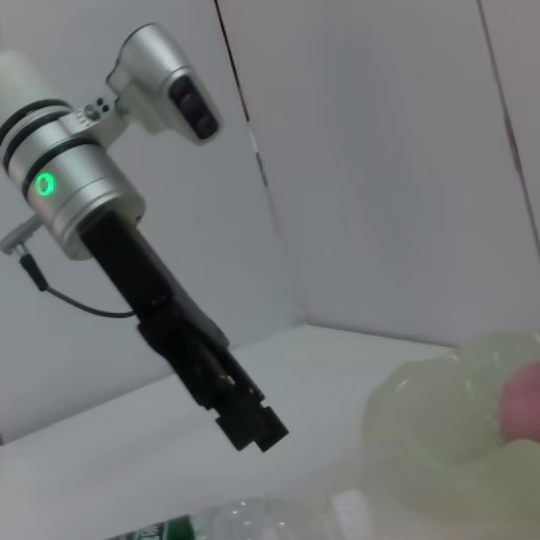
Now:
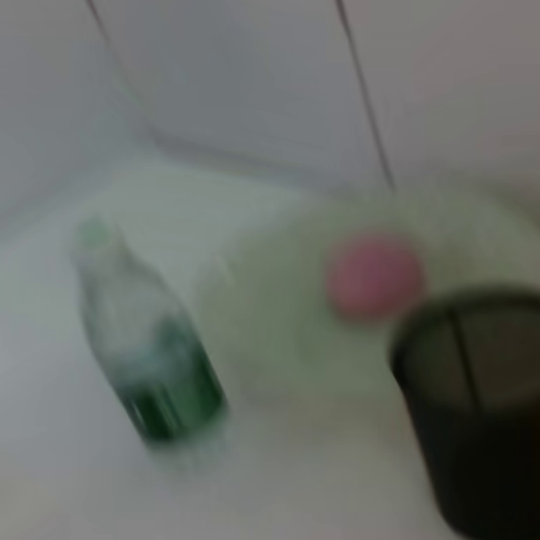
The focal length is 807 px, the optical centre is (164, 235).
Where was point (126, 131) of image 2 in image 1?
[287, 321]
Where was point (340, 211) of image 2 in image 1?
[520, 355]
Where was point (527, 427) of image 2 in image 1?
out of view
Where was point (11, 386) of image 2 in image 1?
[161, 492]
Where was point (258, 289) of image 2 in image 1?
[431, 418]
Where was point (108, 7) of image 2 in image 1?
[289, 200]
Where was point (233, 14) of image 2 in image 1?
[413, 192]
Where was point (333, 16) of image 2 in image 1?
[516, 182]
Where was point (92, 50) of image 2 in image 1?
[267, 239]
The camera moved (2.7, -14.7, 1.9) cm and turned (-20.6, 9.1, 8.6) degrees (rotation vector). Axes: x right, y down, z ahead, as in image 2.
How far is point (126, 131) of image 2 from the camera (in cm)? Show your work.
Match in image 1: (287, 321)
Lens distortion: small
Corrected for the turn = (287, 321) rotated by (20.6, -9.1, -8.6) degrees = (148, 17)
Disparity in y = 17 − 131 = -114 px
Pixels from centre = 17 − 235 = -218 px
Depth = (focal length × move down − pixels from centre × move ahead) ÷ disparity = (807 × (-14.7) − (-218) × 1.9) ÷ (-114) = (-11862.9 − (-414.2)) ÷ (-114) = -11448.7 ÷ (-114) = 100.4 cm
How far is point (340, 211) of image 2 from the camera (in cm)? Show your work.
Match in image 1: (520, 355)
Lens distortion: small
Corrected for the turn = (520, 355) rotated by (20.6, -9.1, -8.6) degrees = (373, 19)
Disparity in y = 19 − 211 = -192 px
Pixels from centre = 19 − 235 = -216 px
Depth = (focal length × move down − pixels from centre × move ahead) ÷ disparity = (807 × (-14.7) − (-216) × 1.9) ÷ (-192) = (-11862.9 − (-410.4)) ÷ (-192) = -11452.5 ÷ (-192) = 59.6 cm
